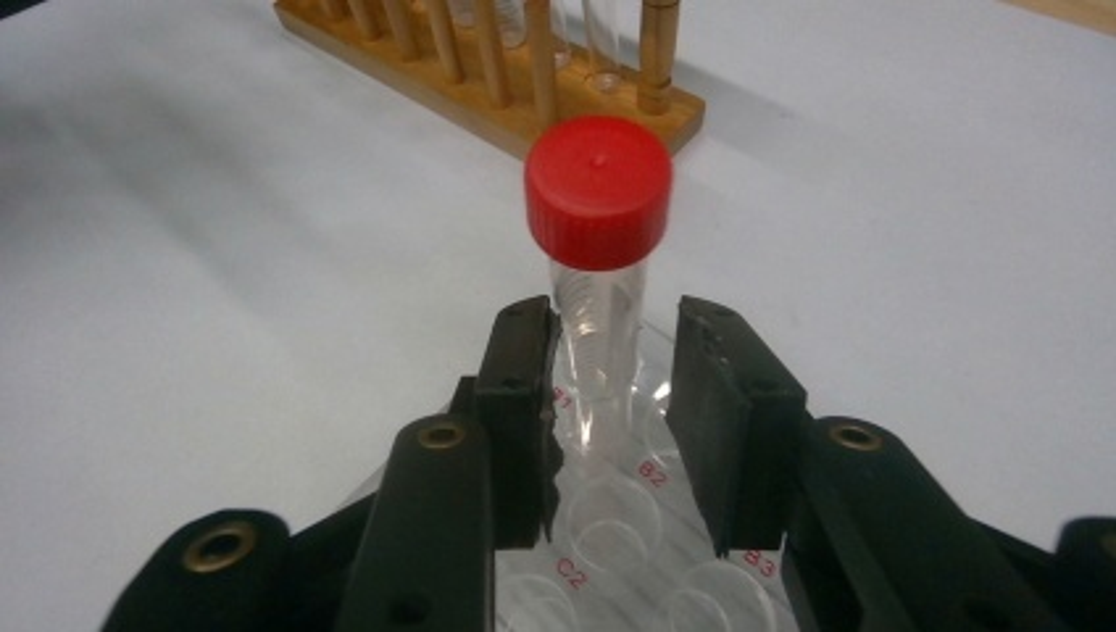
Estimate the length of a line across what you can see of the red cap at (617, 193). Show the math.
Physical size ≈ 1.9 cm
Edge pixels: (527, 193), (667, 193)
Size in pixels = 667 − 527 = 140 px
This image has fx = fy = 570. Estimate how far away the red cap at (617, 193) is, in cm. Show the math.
Distance from the camera = focal length × physical size ÷ size in pixels = 570 × 1.9 ÷ 140 = 7.7 cm
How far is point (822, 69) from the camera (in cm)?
28.2
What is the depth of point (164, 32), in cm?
33.7
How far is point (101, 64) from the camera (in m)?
0.323
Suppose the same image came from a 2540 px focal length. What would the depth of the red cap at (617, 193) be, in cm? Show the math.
Distance from the camera = focal length × physical size ÷ size in pixels = 2540 × 1.9 ÷ 140 = 34.5 cm
